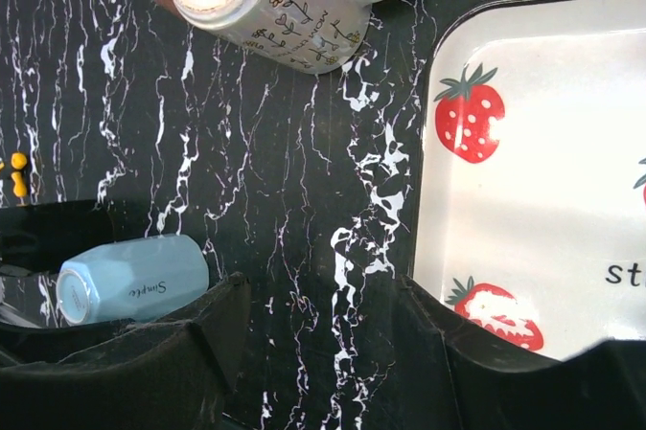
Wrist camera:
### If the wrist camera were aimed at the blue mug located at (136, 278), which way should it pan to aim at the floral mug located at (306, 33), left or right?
right

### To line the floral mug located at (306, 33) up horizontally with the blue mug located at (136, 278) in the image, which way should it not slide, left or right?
right

